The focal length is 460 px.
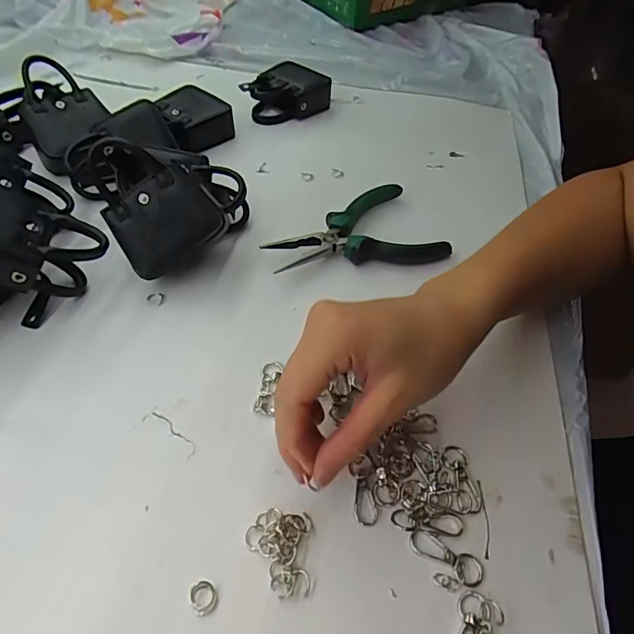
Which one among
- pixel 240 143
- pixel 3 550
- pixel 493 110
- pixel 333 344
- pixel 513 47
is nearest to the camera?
pixel 333 344

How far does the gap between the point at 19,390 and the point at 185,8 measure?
25.60 inches

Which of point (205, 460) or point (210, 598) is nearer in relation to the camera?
point (210, 598)

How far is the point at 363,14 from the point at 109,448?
71.5cm

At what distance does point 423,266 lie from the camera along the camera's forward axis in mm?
395

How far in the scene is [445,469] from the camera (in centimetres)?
28.7

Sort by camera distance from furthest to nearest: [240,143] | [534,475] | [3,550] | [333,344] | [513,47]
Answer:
[513,47]
[240,143]
[534,475]
[3,550]
[333,344]

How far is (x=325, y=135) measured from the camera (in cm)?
51.1

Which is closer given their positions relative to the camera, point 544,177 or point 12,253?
point 12,253

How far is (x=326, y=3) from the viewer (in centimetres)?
71.5

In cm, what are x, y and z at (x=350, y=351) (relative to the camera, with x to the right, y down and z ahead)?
(1.7, 1.6, 22.7)

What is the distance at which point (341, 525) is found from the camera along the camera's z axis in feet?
0.876

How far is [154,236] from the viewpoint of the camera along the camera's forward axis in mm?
341

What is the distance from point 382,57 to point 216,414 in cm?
58.1

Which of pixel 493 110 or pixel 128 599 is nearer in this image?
pixel 128 599

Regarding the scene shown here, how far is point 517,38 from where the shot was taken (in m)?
0.679

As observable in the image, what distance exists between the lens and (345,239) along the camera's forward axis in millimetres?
390

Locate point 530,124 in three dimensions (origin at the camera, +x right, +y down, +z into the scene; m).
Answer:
(0.265, -0.239, 0.552)

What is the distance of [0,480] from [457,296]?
28.1 centimetres

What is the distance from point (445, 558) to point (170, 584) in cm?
14.4

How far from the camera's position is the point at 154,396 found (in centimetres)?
31.1

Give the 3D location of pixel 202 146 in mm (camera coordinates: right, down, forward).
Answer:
(-120, -181, 482)

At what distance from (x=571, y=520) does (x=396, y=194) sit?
0.987 ft
